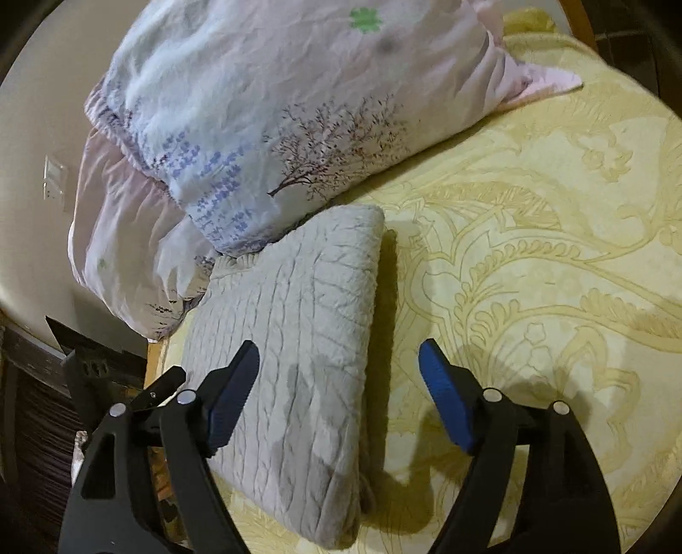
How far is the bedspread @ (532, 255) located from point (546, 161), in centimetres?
7.7 cm

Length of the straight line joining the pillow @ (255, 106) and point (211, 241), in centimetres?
18.5 cm

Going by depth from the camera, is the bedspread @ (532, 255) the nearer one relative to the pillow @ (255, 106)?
yes

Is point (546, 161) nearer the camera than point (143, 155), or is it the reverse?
point (546, 161)

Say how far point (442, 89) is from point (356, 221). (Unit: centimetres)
12.6 cm

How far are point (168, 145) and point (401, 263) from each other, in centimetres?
26.3 cm

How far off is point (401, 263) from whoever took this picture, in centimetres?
17.9 cm

